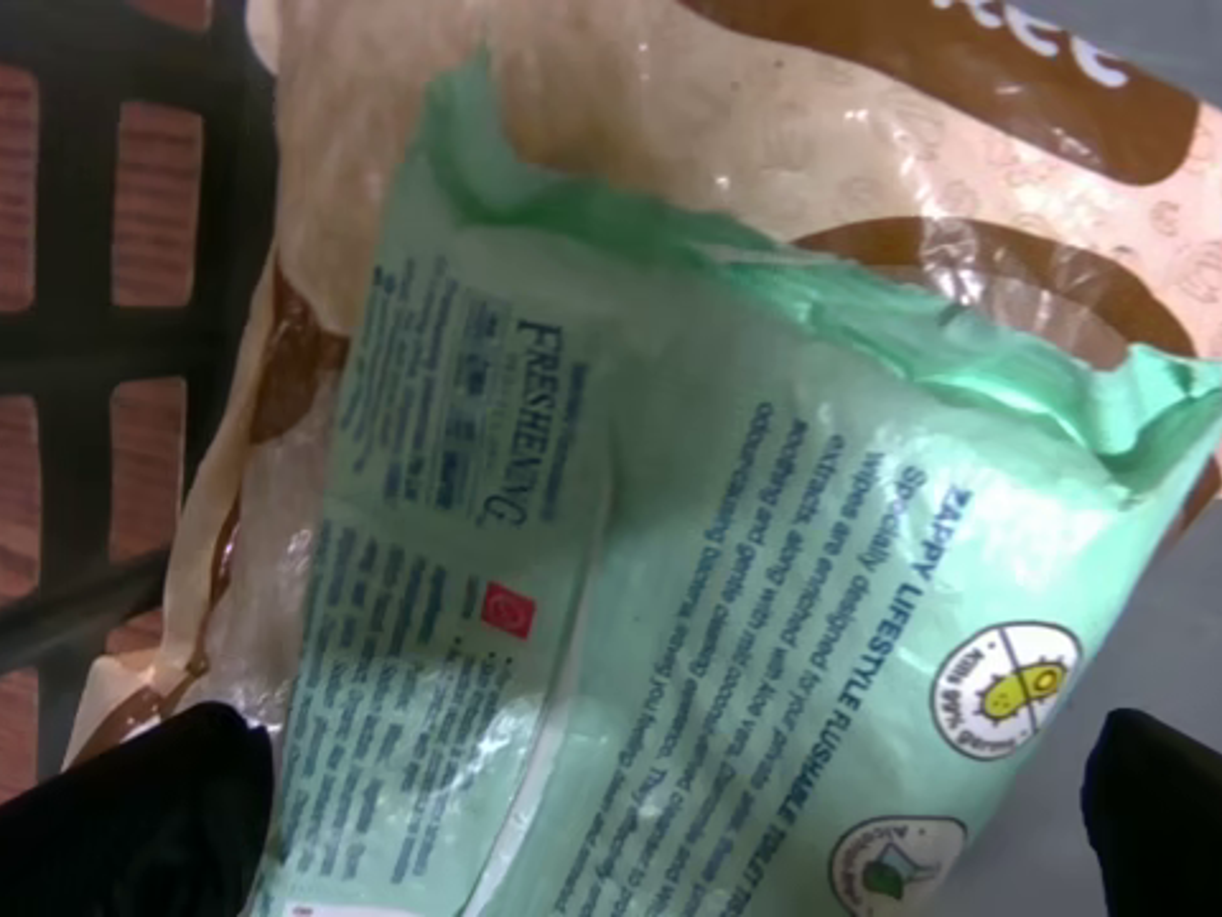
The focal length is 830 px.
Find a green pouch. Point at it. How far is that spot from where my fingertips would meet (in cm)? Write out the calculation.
Where the fingertips would meet: pixel (644, 753), depth ≈ 9.5 cm
Green pouch: pixel (747, 520), depth ≈ 6.7 cm
Ahead = object depth - fingertip depth = 6.7 - 9.5 = -2.8 cm
Right of the fingertips ≈ 0.9 cm
Down from the fingertips ≈ -2.9 cm
Distance = sqrt(ahead^2 + right^2 + down^2) = sqrt((-2.8)^2 + 0.9^2 + (-2.9)^2) = 4.1 cm
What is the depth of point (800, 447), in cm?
6.4
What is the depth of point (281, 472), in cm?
9.7
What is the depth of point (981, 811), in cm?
7.1
